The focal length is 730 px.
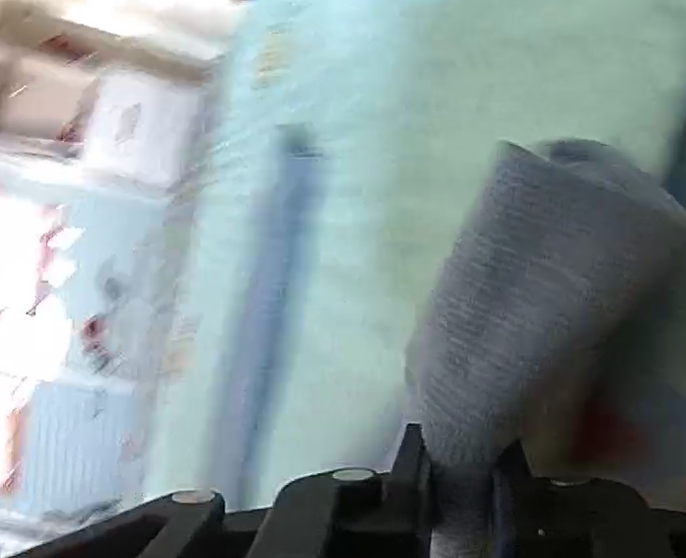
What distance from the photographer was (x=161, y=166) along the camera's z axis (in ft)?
8.683

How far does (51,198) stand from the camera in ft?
8.291

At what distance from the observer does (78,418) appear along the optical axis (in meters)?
2.593

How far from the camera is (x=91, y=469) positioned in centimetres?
261.0

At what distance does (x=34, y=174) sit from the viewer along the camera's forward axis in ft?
8.216

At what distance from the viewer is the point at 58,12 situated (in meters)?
3.267
